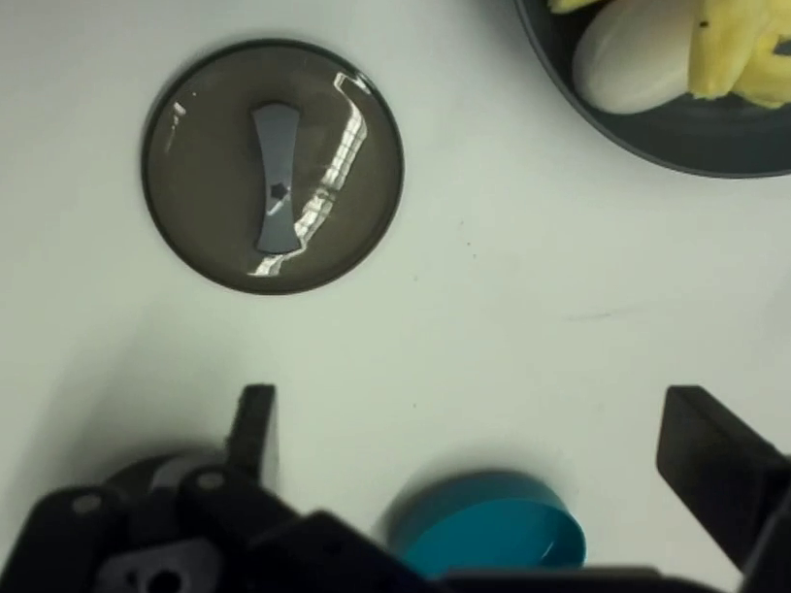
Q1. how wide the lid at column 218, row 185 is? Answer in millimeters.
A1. 114 millimeters

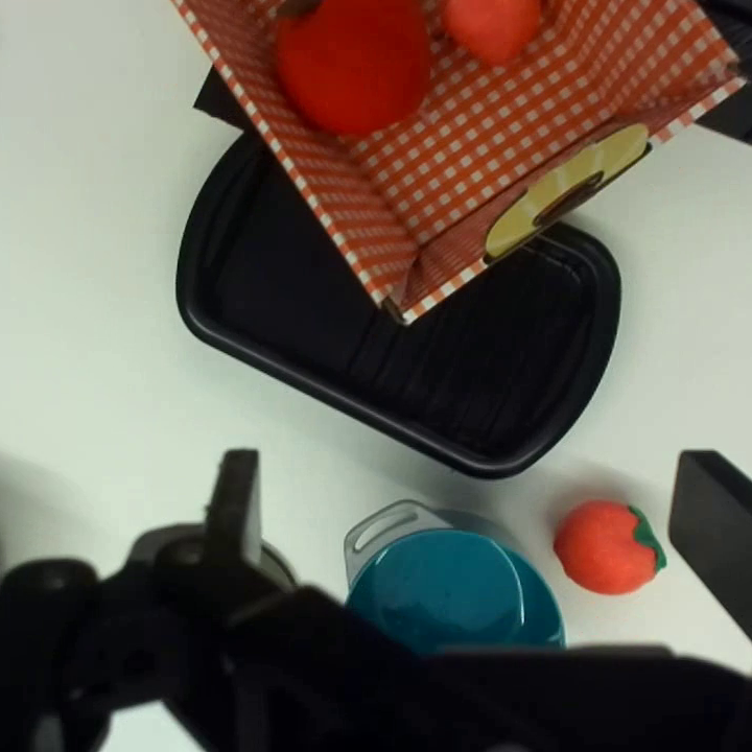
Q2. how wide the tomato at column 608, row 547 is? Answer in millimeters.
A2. 41 millimeters

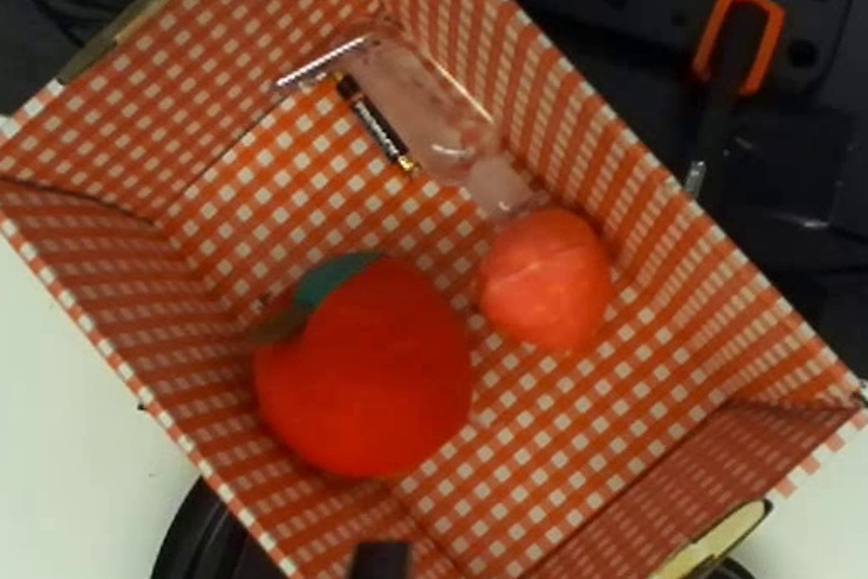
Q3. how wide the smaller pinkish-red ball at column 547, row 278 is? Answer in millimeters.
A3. 49 millimeters

